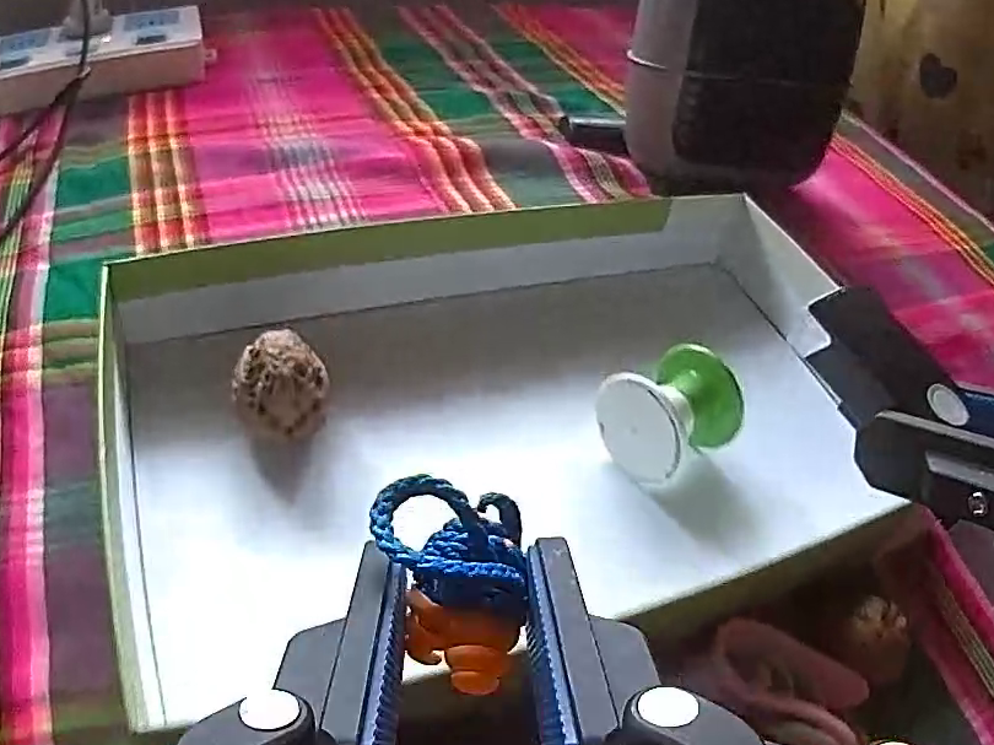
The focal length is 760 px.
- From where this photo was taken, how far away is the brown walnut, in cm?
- approximately 19.7 cm
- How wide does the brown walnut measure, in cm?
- approximately 3.0 cm
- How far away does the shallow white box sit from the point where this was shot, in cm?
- approximately 17.0 cm
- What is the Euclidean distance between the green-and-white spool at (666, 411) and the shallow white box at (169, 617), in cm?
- approximately 14.0 cm
